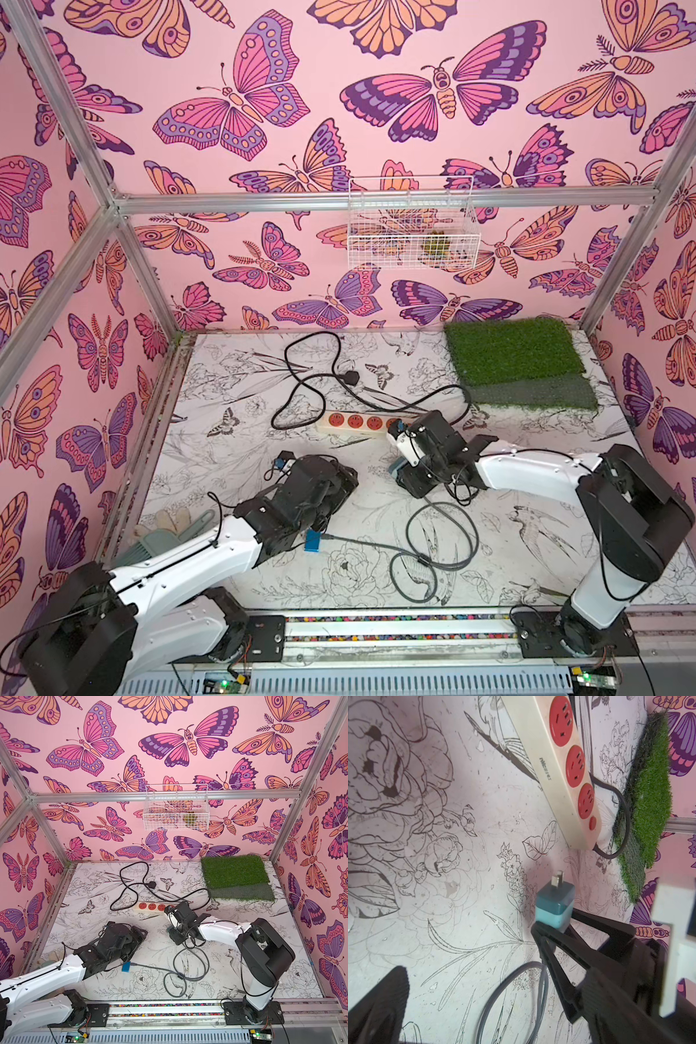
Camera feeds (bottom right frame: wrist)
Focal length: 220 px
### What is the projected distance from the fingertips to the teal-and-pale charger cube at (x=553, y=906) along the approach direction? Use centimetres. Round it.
~10 cm.

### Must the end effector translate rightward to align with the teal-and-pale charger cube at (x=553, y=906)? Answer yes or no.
Yes.

